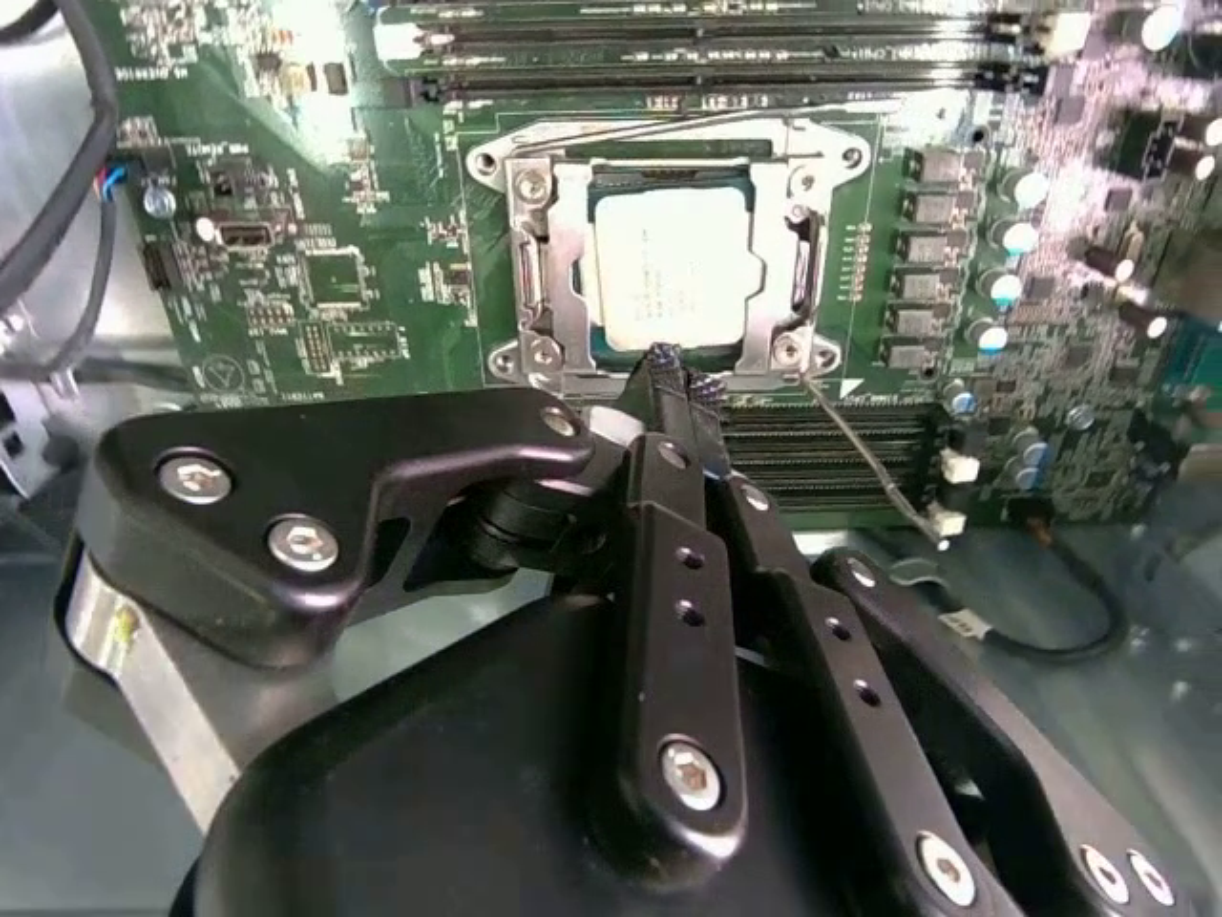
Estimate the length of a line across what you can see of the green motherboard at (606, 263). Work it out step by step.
Actual size ~ 28.0 cm
Edges: (146, 263), (1207, 263)
Apparent size = 1207 - 146 = 1061 px
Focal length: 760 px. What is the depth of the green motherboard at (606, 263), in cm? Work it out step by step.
Depth = focal length * actual size / apparent size = 760 * 28.0 / 1061 = 20.1 cm
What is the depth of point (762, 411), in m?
0.230
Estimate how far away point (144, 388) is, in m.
0.246
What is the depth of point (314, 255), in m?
0.207
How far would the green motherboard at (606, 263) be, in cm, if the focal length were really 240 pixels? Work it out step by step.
Depth = focal length * actual size / apparent size = 240 * 28.0 / 1061 = 6.3 cm
